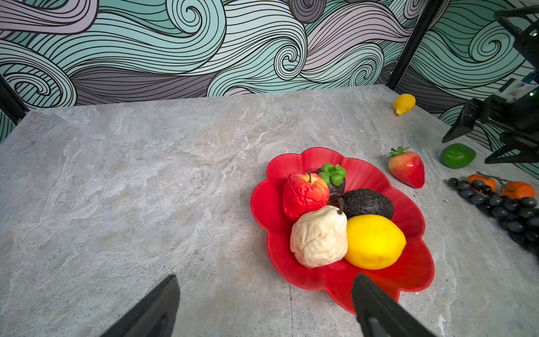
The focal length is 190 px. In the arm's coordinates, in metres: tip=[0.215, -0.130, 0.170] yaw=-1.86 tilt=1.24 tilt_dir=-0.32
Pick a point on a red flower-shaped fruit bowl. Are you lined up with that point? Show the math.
Red flower-shaped fruit bowl: pixel (262, 204)
Where the gripper would land if lowered vertically: (251, 333)
Error right in the image ≈ 0.010 m
Error up in the image ≈ 0.139 m
Image right, in the arm's axes = (cos(yaw), sin(yaw)) = (cos(-1.86), sin(-1.86)) = (-0.285, -0.958)
Image up, in the arm's axes = (-sin(yaw), cos(yaw)) = (0.958, -0.285)
Move = error right × image right + error up × image up = 0.010 × (-0.285, -0.958) + 0.139 × (0.958, -0.285) = (0.130, -0.049) m
New position = tip + move = (0.215, -0.130) + (0.130, -0.049) = (0.345, -0.179) m
Distance to move = √(0.130² + (-0.049)²) = 0.139 m
Lined up (within 0.02 m)? 0.139 ≥ 0.02, so no
